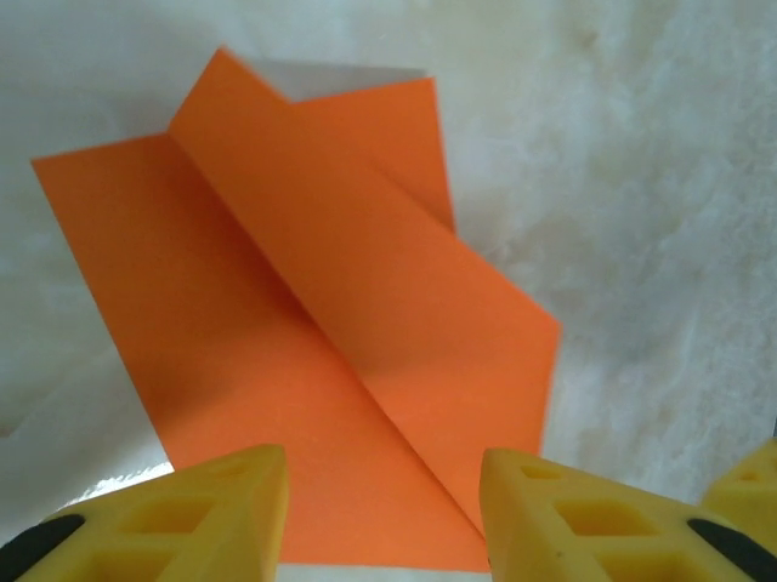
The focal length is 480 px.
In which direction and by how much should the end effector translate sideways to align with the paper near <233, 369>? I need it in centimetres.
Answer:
Roughly 3.5 centimetres to the left.
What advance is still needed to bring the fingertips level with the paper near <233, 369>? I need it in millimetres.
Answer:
I'd say 22 millimetres.
